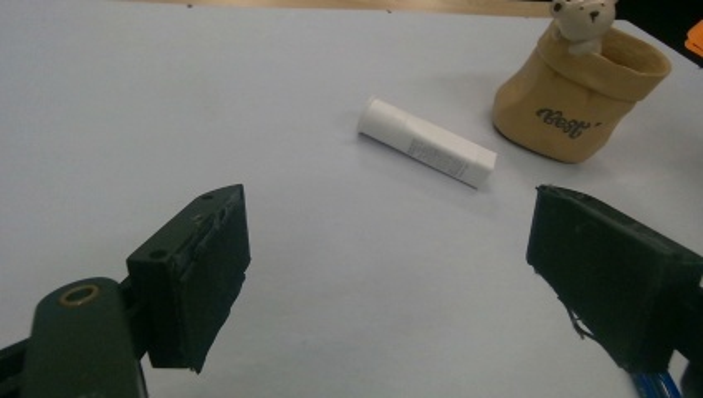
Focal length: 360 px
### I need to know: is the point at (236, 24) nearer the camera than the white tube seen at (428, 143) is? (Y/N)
N

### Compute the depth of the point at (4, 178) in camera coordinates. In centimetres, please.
17.5 centimetres

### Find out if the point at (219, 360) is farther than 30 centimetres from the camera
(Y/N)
N

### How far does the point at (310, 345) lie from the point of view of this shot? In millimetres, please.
151 millimetres

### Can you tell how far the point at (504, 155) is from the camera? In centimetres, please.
26.4 centimetres

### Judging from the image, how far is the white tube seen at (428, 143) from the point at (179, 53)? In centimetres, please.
19.7 centimetres

